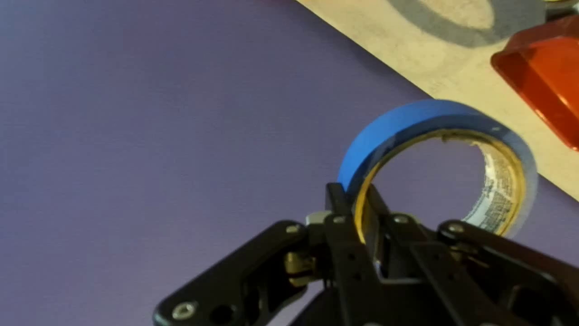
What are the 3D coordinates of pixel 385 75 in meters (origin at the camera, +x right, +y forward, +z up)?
(0.105, 0.369, 0.099)

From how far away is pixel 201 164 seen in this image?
0.364m

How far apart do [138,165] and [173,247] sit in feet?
0.318

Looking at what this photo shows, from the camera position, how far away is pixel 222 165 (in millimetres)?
366

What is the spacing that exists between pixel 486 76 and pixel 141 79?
33.5cm

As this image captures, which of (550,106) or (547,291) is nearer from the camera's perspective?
(547,291)

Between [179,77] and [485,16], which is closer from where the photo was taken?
[485,16]

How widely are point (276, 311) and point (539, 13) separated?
22.1 centimetres

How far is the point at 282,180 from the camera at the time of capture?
37.0 cm

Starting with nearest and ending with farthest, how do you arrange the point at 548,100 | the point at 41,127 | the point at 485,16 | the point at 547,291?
1. the point at 547,291
2. the point at 548,100
3. the point at 485,16
4. the point at 41,127

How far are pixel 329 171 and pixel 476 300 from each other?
0.298 m

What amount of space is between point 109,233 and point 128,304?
79 mm

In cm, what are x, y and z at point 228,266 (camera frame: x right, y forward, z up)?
(-1.9, 9.9, -3.0)

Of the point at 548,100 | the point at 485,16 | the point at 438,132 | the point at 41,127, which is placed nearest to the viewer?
the point at 438,132

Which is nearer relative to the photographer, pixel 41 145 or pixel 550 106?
pixel 550 106

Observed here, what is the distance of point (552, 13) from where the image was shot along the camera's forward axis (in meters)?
0.184

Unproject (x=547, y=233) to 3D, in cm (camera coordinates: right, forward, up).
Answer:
(29.2, 37.9, -7.9)

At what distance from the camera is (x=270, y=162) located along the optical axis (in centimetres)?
37.0

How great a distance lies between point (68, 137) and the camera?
35.4cm

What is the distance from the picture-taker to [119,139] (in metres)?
0.358

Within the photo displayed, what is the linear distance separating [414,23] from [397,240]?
0.221 meters

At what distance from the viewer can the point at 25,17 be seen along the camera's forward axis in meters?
0.349

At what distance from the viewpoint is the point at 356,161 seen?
0.149 metres
